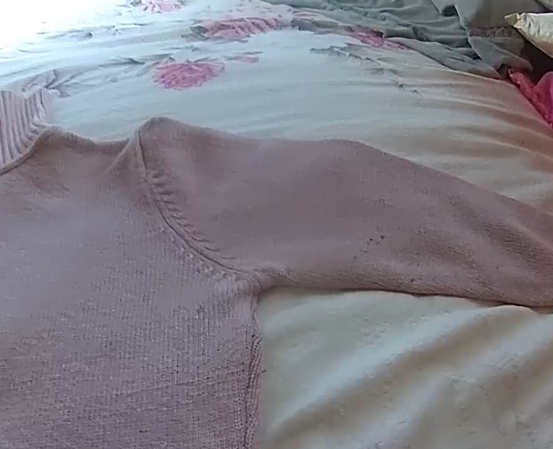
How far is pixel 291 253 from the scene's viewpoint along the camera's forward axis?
12.72 inches

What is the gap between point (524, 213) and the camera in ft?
1.367

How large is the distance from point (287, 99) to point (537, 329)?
12.02 inches

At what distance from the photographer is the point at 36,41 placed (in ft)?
2.237

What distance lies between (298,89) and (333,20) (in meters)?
0.368

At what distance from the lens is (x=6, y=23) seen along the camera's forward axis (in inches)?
32.42

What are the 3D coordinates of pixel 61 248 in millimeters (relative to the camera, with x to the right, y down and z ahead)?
(-152, 13, 318)

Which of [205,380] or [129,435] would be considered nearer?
[129,435]

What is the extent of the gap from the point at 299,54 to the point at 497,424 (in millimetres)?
449

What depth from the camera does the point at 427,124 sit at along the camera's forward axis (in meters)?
0.464

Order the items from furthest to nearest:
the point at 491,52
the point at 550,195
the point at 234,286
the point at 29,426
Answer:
1. the point at 491,52
2. the point at 550,195
3. the point at 234,286
4. the point at 29,426

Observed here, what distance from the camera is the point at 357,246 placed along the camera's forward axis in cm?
34.1

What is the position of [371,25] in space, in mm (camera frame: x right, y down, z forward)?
(166, -338, 742)

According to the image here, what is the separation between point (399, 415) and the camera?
243mm

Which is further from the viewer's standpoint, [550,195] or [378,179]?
[550,195]

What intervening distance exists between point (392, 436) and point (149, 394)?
5.24 inches

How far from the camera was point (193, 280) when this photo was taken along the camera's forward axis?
0.297 meters

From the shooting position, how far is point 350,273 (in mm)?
321

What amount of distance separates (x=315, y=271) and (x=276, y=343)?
6.4 cm

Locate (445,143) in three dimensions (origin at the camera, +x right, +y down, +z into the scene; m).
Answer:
(0.167, -0.087, 0.453)

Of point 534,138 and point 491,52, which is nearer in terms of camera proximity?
point 534,138

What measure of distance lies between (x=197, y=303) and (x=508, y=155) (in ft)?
1.265

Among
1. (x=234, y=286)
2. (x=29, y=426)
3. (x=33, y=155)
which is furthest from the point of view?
(x=33, y=155)
